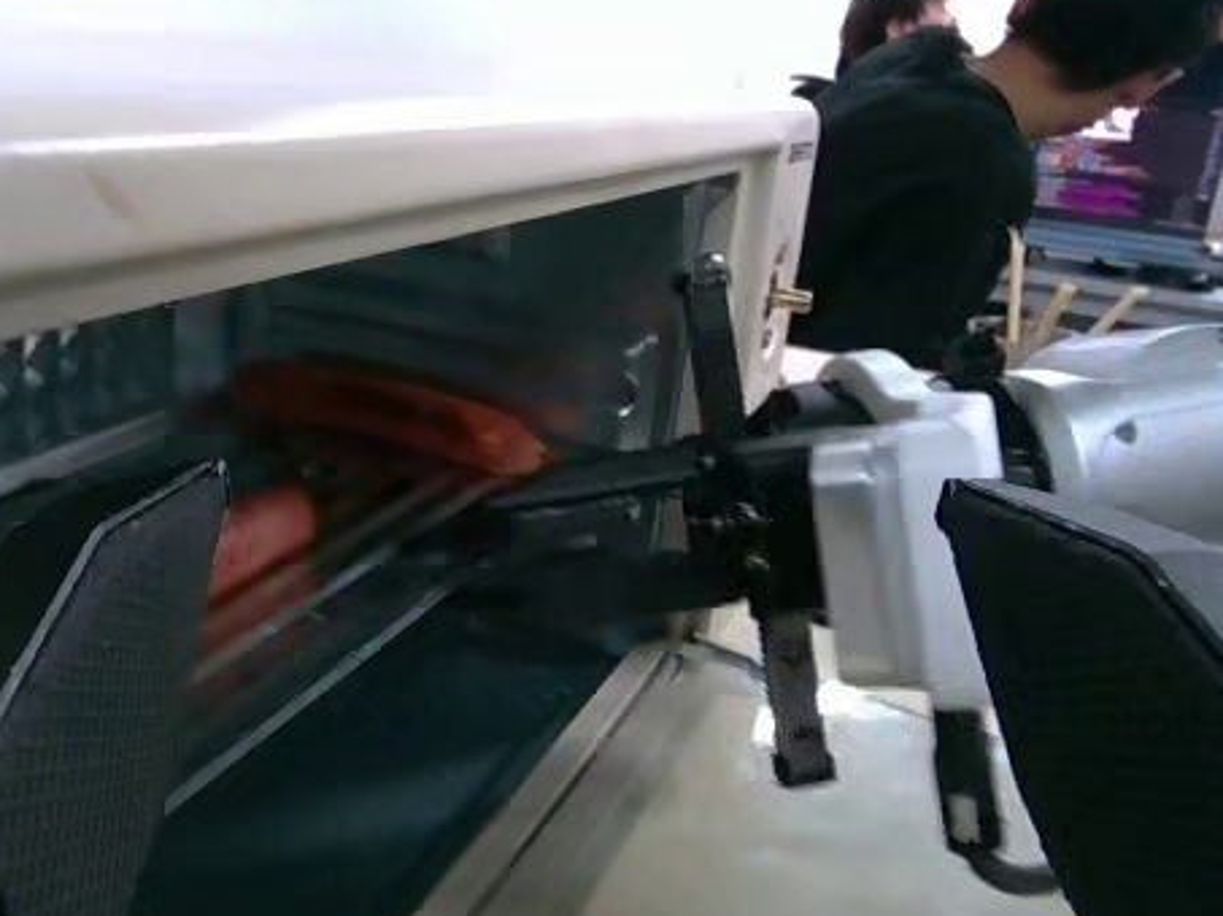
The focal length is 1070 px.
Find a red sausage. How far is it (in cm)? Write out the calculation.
Location: (376, 406)
Edges: (386, 442), (400, 379)
Span in pixels = √((400 − 386)² + (442 − 379)²) = 65 px
True span ≈ 2.2 cm
Depth = focal length × true span ÷ span in pixels = 1070 × 2.2 ÷ 65 = 36.2 cm
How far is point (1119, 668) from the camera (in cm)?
7.5
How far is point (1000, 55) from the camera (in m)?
1.09
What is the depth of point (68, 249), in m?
0.09
